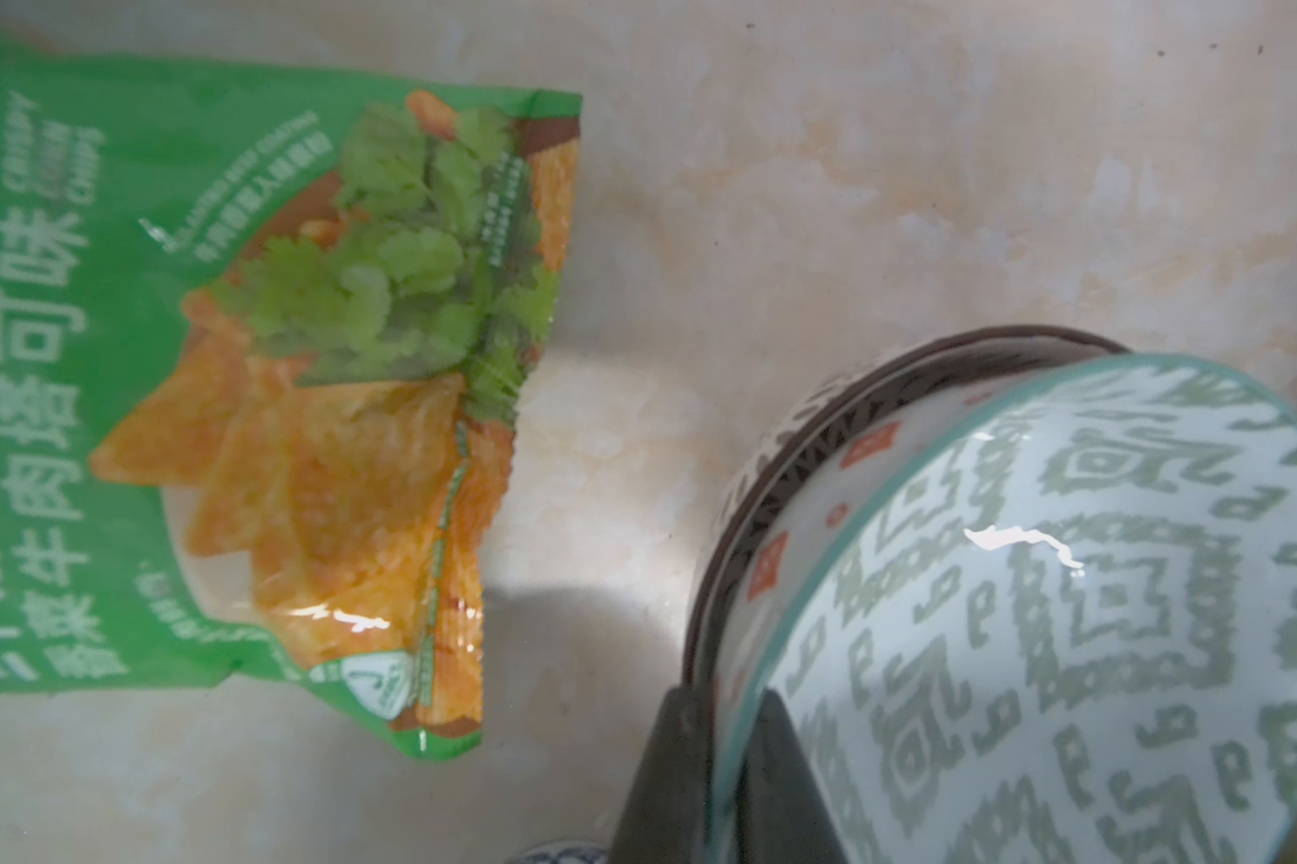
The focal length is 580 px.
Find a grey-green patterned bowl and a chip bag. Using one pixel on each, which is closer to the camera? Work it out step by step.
Grey-green patterned bowl: at (1053, 658), depth ≈ 13.3 cm
Chip bag: at (206, 285), depth ≈ 8.8 cm
Compare the depths: 8.8 < 13.3
Closer: chip bag
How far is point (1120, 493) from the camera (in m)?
0.124
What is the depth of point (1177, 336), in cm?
17.5
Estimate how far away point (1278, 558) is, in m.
0.111
